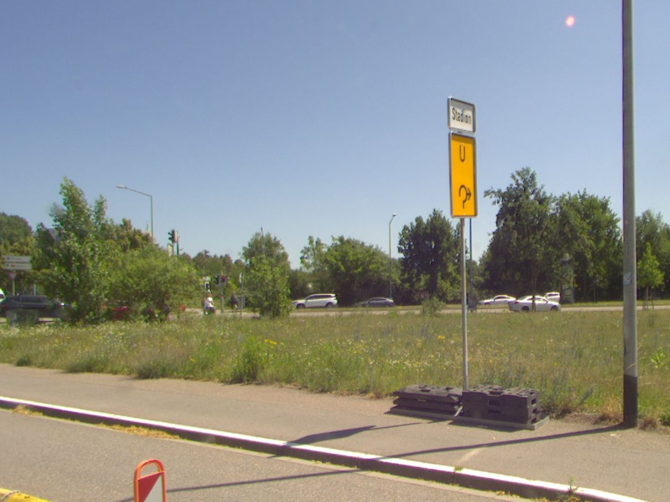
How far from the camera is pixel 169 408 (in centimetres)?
825

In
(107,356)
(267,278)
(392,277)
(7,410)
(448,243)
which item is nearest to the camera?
(7,410)

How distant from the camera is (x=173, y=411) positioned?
807 centimetres

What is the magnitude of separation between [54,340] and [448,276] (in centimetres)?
6460

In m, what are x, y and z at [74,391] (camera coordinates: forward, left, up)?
(10.00, 4.00, -2.13)

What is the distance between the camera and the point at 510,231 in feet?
140

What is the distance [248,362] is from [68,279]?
17.8 m

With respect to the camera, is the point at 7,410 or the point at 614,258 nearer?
the point at 7,410

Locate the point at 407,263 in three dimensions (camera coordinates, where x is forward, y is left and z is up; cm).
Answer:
(7104, -868, -147)

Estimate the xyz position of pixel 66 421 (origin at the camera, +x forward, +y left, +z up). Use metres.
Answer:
(8.34, 3.45, -2.14)

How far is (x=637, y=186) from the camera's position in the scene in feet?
19.7

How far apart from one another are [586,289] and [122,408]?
72.9 meters

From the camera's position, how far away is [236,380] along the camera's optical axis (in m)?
10.2

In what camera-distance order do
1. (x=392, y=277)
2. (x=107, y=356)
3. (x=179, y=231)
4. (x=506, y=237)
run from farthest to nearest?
(x=392, y=277), (x=179, y=231), (x=506, y=237), (x=107, y=356)

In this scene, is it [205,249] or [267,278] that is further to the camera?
[205,249]

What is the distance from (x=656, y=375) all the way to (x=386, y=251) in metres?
67.8

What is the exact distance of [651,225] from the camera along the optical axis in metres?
73.1

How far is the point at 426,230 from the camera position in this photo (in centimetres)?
6780

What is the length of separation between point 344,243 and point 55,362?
55.4 m

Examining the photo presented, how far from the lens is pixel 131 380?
10.9 meters

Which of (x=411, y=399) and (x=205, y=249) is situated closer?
(x=411, y=399)

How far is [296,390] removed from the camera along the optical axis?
29.9ft

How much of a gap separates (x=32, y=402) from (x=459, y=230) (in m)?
64.2
